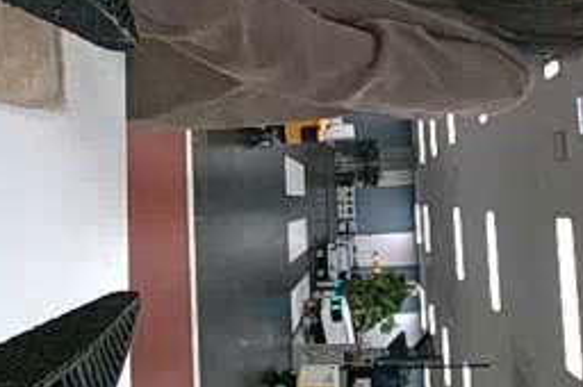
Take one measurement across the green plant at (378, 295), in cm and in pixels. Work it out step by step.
Real span ≈ 89.6 cm
Endpoints: (378, 276), (378, 324)
Span in pixels = 324 − 276 = 48 px
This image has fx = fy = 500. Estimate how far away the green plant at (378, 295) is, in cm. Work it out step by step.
Distance from the camera = focal length × real span ÷ span in pixels = 500 × 89.6 ÷ 48 = 933.3 cm
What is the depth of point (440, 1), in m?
0.58
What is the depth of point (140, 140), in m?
2.50
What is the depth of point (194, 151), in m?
3.33
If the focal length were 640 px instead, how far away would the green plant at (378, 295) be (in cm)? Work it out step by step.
Distance from the camera = focal length × real span ÷ span in pixels = 640 × 89.6 ÷ 48 = 1194.7 cm
